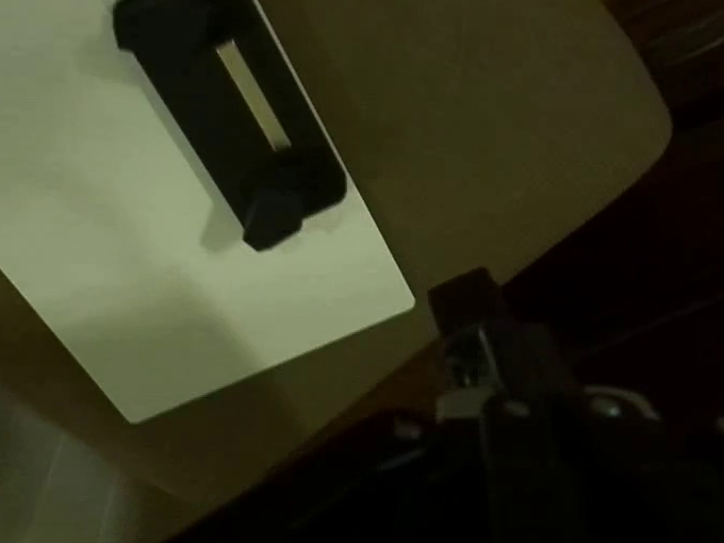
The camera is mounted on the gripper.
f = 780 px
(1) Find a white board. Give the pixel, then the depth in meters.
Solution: column 48, row 134, 0.396m
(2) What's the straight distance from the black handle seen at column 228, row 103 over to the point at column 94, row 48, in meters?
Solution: 0.068m
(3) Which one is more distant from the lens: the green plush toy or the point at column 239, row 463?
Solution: not visible
